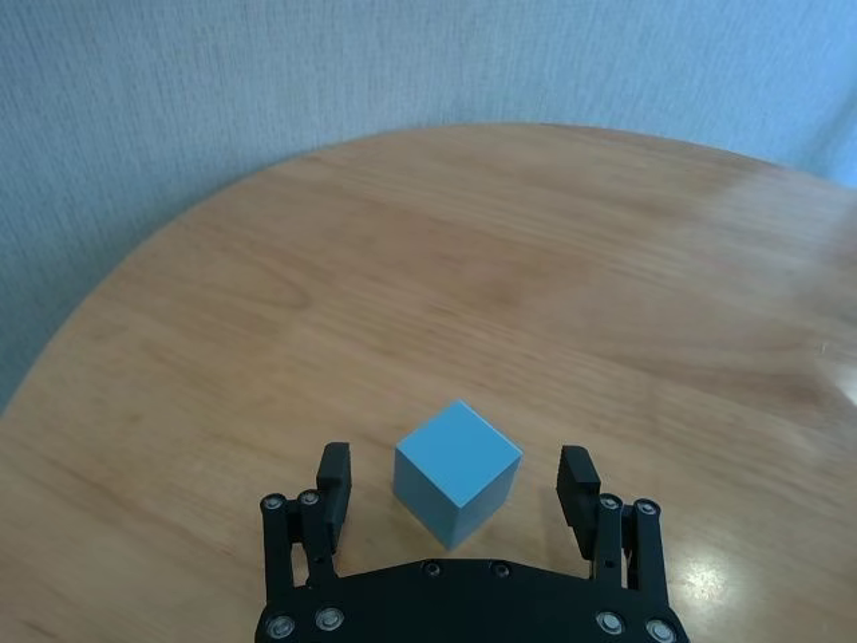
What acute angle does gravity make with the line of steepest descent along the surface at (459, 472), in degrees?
88 deg
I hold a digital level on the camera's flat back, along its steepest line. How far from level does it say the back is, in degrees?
48 deg
